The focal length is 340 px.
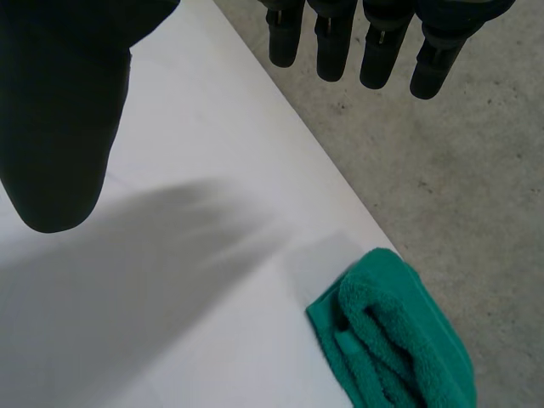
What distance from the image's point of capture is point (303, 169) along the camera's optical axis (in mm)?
495

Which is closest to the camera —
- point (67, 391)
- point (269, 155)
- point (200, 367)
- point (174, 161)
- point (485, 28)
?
point (67, 391)

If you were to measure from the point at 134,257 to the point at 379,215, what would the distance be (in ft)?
1.740

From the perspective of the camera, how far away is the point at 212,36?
1.764 feet

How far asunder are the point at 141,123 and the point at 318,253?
0.219 m

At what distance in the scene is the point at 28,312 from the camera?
13.7 centimetres

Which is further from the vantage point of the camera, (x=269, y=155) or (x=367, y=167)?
(x=367, y=167)

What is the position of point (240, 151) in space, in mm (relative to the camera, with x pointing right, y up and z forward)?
(-32, 54, 368)

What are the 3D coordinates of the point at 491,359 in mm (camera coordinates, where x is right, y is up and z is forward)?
(403, -287, 599)

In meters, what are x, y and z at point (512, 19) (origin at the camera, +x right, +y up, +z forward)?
(0.365, 0.273, 0.497)

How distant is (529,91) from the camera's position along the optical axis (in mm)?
504

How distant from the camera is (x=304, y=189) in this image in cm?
45.0

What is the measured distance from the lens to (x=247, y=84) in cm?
52.7

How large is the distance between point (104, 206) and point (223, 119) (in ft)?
0.717

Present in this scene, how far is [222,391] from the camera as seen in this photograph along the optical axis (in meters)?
0.182

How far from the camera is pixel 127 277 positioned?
179mm

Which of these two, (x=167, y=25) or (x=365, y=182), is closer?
(x=167, y=25)

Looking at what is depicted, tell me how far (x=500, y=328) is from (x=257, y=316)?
22.06 inches

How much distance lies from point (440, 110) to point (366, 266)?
364 mm

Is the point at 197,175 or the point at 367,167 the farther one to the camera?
the point at 367,167

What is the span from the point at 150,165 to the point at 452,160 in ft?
1.688

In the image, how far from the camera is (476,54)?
524 millimetres

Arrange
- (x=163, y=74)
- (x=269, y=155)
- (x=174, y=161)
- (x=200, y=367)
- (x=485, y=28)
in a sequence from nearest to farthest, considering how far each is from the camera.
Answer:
1. (x=200, y=367)
2. (x=174, y=161)
3. (x=163, y=74)
4. (x=269, y=155)
5. (x=485, y=28)
